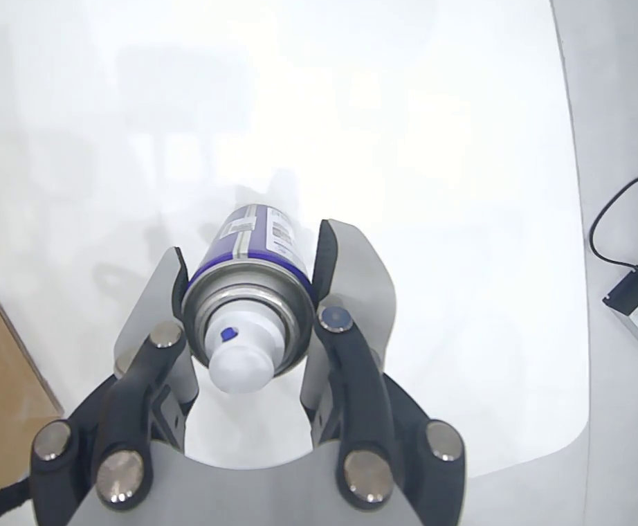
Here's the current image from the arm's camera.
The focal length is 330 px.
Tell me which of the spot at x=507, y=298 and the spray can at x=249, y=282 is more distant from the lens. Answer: spot at x=507, y=298
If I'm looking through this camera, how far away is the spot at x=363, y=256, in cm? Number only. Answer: 11.0
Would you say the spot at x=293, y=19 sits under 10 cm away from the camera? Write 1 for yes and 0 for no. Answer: 0
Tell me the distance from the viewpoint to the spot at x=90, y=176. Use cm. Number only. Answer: 16.4
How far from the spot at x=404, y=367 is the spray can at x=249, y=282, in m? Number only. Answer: 0.170
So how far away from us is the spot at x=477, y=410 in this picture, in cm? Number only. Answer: 25.5
